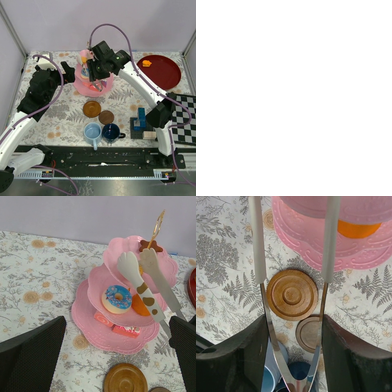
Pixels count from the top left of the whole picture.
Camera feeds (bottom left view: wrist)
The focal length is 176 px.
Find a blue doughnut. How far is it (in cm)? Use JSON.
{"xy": [117, 298], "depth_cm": 39.8}
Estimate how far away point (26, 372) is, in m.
0.086
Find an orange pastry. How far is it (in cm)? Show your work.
Pixel: (139, 307)
Edge pixels: (132, 296), (144, 316)
Size in the image = √((144 - 132)² + (316 - 296)²) = 23 px
Physical size ≈ 5.4 cm
Distance from the camera = focal length · physical size / size in the image = 176 · 5.4 / 23 = 41.3 cm
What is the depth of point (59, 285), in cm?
51.4
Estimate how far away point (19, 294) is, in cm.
46.6
